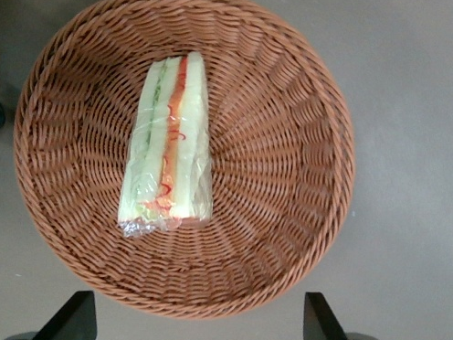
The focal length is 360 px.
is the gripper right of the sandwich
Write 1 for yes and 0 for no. 1
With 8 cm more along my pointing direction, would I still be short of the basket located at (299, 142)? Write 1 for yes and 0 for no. 1
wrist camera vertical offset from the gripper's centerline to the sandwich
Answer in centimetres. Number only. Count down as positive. -6.2
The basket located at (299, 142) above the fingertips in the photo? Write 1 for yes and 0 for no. 1
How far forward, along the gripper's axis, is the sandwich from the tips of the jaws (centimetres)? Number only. 10.0
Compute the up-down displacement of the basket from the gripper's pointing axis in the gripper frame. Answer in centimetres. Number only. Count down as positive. -6.2
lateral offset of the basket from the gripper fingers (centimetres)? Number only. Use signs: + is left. -7.8
